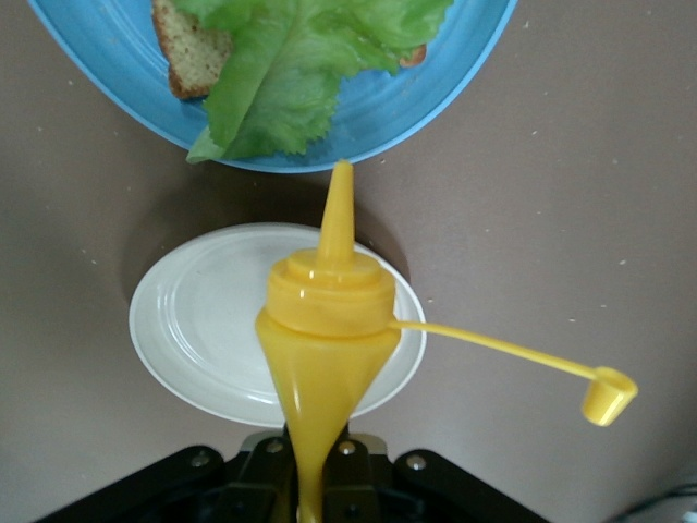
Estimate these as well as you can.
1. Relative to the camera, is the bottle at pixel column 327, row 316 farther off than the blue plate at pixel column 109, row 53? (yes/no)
no
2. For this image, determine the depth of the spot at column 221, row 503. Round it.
0.09 metres
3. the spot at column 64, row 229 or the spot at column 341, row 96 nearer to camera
the spot at column 341, row 96
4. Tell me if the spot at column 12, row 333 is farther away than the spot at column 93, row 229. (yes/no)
yes
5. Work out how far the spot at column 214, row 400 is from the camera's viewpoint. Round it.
0.33 metres
